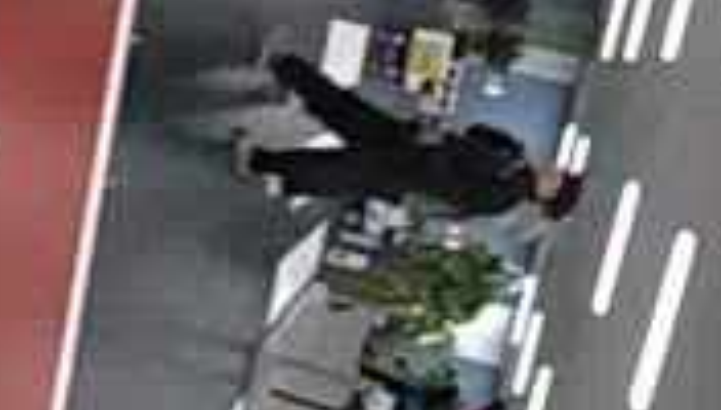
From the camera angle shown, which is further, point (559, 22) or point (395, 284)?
point (559, 22)

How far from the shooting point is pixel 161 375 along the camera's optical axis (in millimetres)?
4467

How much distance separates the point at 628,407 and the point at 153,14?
4.77 meters

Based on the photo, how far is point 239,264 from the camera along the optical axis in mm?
5463

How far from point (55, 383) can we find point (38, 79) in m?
1.23

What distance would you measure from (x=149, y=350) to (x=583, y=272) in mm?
6698

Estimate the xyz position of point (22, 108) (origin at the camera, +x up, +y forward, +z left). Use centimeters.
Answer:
(27.4, 242.3, 96.6)

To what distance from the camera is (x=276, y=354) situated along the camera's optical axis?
22.476 feet

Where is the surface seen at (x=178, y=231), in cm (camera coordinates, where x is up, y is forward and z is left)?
(-12.5, 415.4, 87.2)

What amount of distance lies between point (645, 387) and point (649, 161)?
8.187 feet

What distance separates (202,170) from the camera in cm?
430.1

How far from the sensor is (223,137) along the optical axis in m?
4.49

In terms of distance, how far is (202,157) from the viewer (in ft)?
13.95

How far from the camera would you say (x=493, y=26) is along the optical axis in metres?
14.22

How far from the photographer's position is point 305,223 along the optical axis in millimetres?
7358

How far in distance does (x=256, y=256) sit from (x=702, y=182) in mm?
2990

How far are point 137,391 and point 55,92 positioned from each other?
77.25 inches

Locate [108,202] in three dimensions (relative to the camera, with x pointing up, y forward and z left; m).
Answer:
(0.007, 3.251, 0.950)

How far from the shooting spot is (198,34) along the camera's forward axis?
3734mm
